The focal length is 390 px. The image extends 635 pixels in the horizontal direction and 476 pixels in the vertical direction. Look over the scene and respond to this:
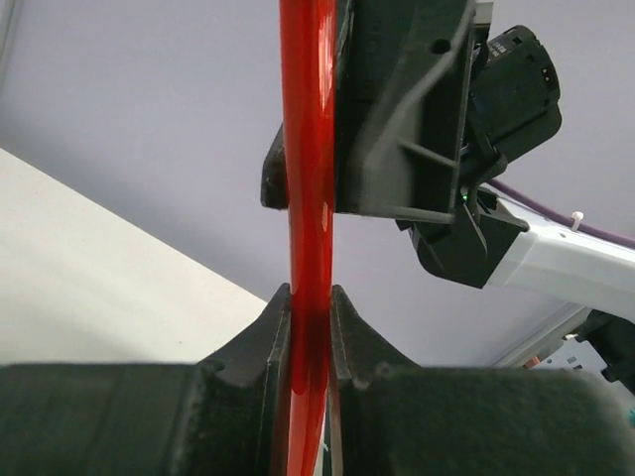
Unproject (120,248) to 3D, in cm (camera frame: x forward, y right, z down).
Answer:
(57.2, -29.8, 0.7)

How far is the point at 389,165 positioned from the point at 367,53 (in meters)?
0.061

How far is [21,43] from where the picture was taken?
548mm

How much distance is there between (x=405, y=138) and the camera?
128 millimetres

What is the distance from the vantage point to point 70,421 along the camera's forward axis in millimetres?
31

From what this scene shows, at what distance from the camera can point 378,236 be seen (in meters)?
0.681

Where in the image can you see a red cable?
(307, 150)

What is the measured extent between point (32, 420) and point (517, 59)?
25.5 cm

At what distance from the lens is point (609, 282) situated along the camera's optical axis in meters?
0.293

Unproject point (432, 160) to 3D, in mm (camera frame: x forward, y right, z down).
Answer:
(150, 43, -33)

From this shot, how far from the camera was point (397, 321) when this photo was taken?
0.780m

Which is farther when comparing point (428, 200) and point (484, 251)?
point (484, 251)

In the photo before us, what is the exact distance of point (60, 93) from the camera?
1.901 feet

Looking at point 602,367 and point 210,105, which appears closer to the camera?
point 602,367

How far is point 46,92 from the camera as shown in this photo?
22.81 inches

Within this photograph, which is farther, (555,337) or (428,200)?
(555,337)

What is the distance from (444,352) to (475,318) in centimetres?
10.6

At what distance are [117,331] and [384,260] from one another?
0.443m
